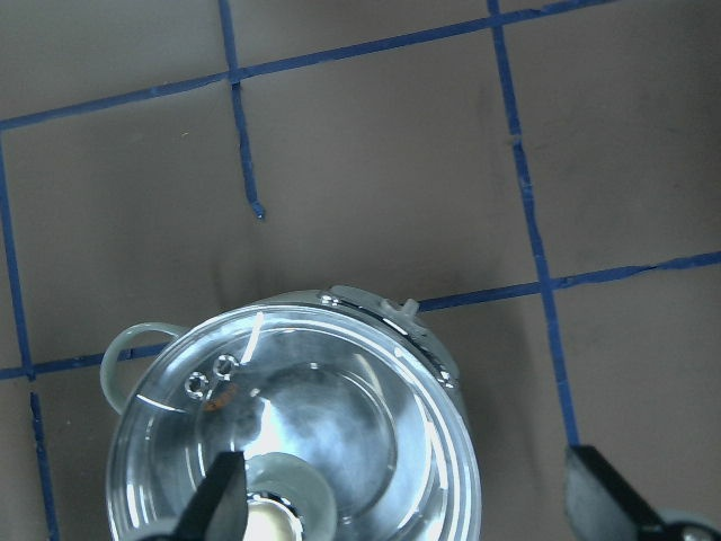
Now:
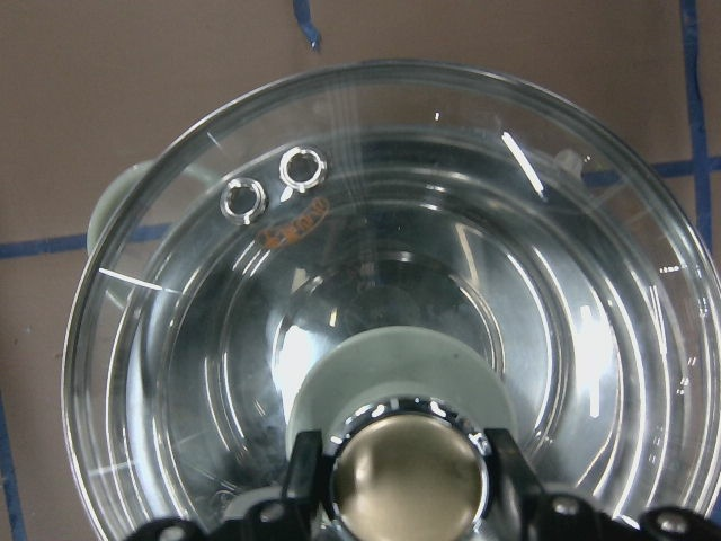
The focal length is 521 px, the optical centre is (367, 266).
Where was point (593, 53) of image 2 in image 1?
[457, 210]
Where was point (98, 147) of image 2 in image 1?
[116, 294]
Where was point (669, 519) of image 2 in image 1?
on the gripper
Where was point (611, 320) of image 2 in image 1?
[433, 416]
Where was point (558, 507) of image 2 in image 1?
on the gripper
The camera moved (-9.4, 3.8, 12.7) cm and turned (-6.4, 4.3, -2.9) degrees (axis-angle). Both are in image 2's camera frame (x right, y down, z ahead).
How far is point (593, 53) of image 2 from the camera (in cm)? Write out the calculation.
Match in image 1: (457, 210)
Lens distortion: small
Without the rotation = (457, 210) rotated by (6.4, -4.3, 2.9) degrees = (423, 155)
Disparity in x = 423 − 593 = -170 px
Pixels from centre = 423 − 367 = 56 px
Depth = (focal length × move right − pixels from centre × move ahead) ÷ disparity = (521 × (-9.4) − 56 × 12.7) ÷ (-170) = (-4897.4 − 711.2) ÷ (-170) = -5608.6 ÷ (-170) = 33.0 cm
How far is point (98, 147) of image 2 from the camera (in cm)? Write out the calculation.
Match in image 1: (116, 294)
Lens distortion: small
Without the rotation = (116, 294) rotated by (6.4, -4.3, 2.9) degrees = (66, 221)
Disparity in y = 221 − 147 = 74 px
Pixels from centre = 221 − 266 = -45 px
Depth = (focal length × move down − pixels from centre × move ahead) ÷ disparity = (521 × 3.8 − (-45) × 12.7) ÷ 74 = (1979.8 − (-571.5)) ÷ 74 = 2551.3 ÷ 74 = 34.5 cm
